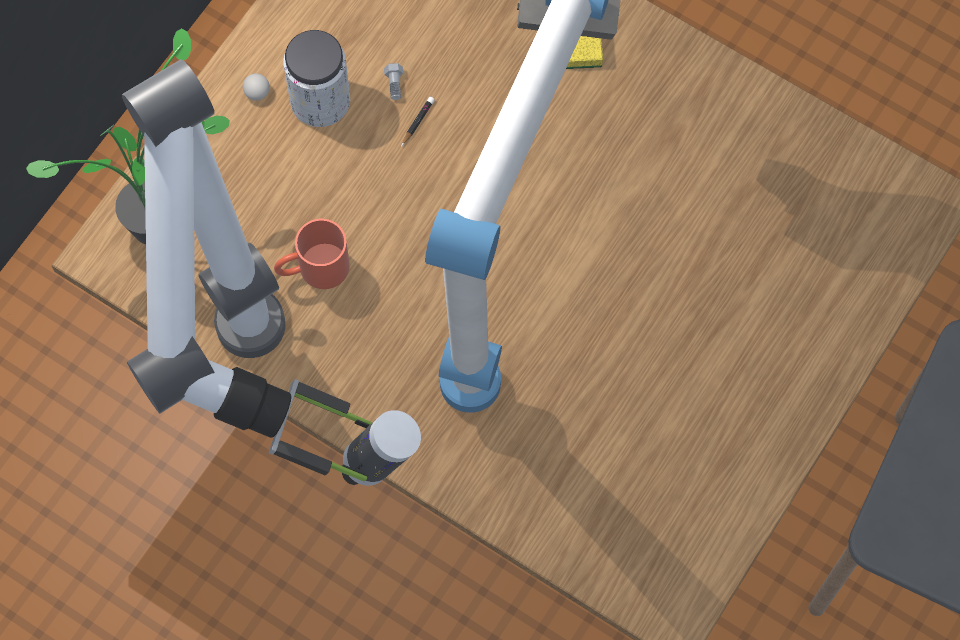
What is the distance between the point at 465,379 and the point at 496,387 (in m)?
0.092

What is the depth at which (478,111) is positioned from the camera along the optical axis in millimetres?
3278

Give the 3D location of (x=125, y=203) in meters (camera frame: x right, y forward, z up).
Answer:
(-0.506, 3.140, 0.166)

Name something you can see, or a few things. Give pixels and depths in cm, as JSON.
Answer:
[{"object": "ball", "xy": [256, 86], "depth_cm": 324.8}, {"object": "jar", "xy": [317, 78], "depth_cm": 312.6}]

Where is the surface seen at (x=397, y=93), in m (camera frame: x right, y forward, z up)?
(-0.123, 3.266, 0.336)

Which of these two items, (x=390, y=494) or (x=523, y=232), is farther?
(x=390, y=494)

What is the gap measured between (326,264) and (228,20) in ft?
3.872

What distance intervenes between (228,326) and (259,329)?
0.050m

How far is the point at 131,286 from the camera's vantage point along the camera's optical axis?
3.180m

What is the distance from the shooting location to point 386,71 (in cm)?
327.9

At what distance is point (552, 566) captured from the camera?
3042mm

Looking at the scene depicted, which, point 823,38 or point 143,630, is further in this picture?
point 823,38

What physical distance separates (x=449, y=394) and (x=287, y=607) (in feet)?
2.698

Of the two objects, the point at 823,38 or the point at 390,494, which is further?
the point at 823,38

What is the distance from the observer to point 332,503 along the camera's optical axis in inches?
150.38

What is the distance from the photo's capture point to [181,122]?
2.598 m

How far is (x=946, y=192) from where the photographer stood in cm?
323.7

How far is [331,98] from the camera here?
3.184 m
